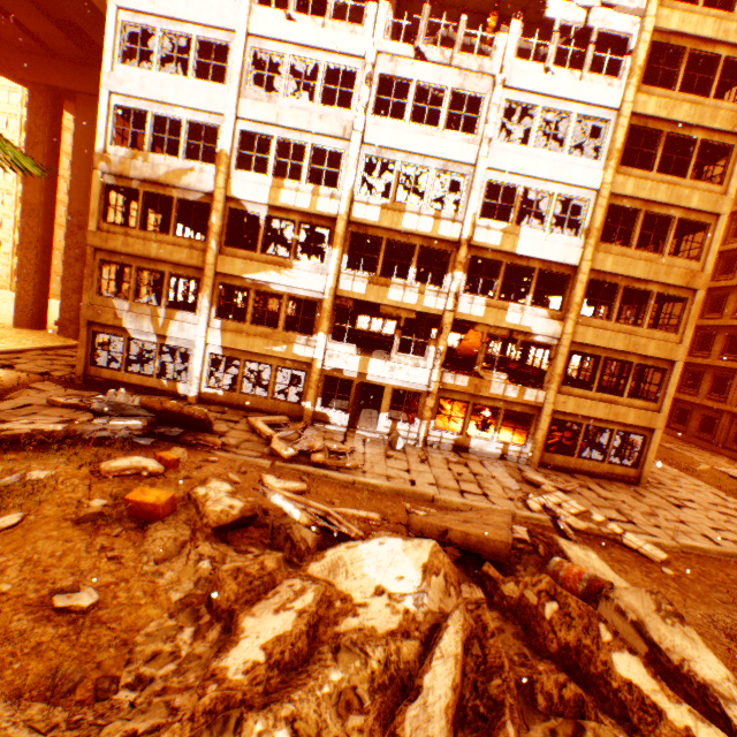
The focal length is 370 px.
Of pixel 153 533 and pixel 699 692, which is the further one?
pixel 153 533

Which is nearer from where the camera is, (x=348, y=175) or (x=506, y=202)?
(x=348, y=175)

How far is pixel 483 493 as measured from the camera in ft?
40.5

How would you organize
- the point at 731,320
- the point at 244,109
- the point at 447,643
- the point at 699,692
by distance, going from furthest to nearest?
1. the point at 731,320
2. the point at 244,109
3. the point at 699,692
4. the point at 447,643

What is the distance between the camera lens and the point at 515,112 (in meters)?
16.1

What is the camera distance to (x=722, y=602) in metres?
8.65

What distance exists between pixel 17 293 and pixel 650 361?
1410 inches

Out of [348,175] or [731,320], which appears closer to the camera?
[348,175]

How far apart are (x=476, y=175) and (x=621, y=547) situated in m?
13.6

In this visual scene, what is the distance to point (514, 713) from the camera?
3.45 m

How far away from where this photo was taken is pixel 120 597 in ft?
15.2

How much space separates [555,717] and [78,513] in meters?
6.98

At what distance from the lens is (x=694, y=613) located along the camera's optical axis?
764cm

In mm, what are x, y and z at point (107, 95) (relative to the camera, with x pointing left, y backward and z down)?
(10169, -14367, -10663)

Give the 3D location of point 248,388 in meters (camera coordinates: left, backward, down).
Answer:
(6.21, -19.03, 1.04)

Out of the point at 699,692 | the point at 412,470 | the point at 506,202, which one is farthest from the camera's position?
the point at 506,202

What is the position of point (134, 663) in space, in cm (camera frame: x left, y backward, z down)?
(245, -385, 309)

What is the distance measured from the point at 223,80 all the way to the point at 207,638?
2255 centimetres

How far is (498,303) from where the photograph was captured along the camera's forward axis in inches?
606

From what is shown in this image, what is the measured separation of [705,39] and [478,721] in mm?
22330

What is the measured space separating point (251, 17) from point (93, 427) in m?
15.7

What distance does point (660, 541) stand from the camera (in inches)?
435

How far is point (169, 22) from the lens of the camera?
556 inches
